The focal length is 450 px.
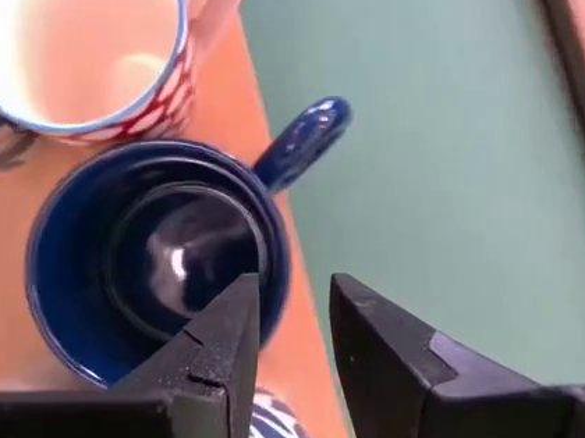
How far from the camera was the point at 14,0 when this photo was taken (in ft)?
0.57

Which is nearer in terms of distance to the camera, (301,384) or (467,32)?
(301,384)

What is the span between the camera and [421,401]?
0.210 ft

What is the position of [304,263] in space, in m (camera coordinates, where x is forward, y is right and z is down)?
(0.413, 0.010, 0.041)

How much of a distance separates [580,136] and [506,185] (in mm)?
84

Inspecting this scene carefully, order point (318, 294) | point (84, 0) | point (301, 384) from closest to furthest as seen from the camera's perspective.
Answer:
point (84, 0), point (301, 384), point (318, 294)

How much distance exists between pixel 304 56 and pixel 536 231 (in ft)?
0.88

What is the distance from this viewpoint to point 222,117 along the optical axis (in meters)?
0.27

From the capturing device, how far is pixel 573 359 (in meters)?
0.42

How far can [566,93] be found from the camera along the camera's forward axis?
1.442 feet

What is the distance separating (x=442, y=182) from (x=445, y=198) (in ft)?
0.05

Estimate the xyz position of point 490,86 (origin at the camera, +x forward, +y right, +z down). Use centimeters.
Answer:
(43.6, 18.5, -12.4)

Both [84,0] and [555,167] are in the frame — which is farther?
[555,167]

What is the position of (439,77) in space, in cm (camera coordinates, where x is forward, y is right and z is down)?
(43.4, 13.7, -13.3)

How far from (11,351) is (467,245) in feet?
1.21

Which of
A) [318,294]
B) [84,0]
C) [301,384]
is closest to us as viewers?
[84,0]

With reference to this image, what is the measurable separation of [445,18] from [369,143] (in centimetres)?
14.2

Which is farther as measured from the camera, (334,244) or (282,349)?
(334,244)

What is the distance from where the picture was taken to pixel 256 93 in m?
0.28

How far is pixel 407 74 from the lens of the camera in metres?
0.43

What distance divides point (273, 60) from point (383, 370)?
392 millimetres

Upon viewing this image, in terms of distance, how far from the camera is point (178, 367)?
6.1 centimetres

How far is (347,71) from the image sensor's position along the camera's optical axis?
429 mm
